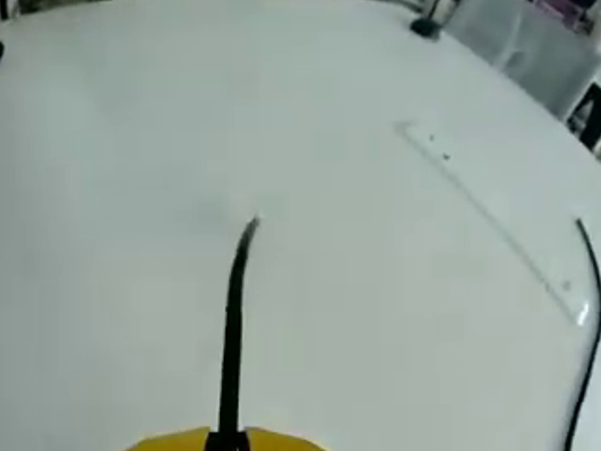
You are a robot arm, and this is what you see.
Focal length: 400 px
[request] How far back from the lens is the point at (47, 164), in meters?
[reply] About 0.262 m.
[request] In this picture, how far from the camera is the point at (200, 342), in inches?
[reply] About 8.4 in.
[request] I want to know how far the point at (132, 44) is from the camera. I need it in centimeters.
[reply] About 42.1 cm.
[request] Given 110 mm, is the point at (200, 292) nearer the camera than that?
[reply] No.
